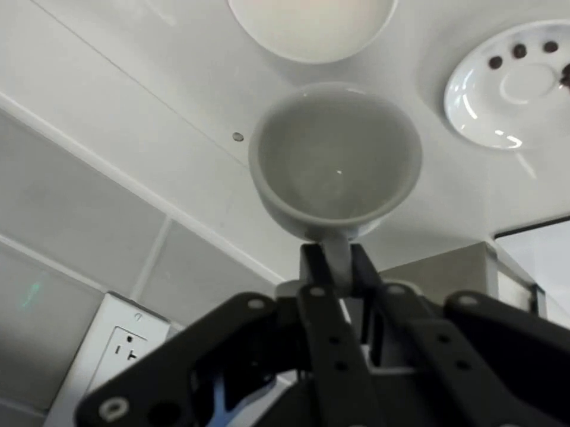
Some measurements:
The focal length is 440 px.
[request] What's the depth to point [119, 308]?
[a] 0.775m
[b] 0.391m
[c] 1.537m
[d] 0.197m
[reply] [b] 0.391m
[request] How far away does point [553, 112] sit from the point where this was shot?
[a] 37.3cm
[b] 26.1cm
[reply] [a] 37.3cm
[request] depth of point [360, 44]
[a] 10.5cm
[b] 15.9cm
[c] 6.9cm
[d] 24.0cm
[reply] [d] 24.0cm
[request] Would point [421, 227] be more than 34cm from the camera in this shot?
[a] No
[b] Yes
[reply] [b] Yes
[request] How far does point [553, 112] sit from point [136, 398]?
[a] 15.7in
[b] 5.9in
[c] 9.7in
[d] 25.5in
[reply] [a] 15.7in
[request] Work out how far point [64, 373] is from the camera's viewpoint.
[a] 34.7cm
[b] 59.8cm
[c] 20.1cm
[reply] [a] 34.7cm
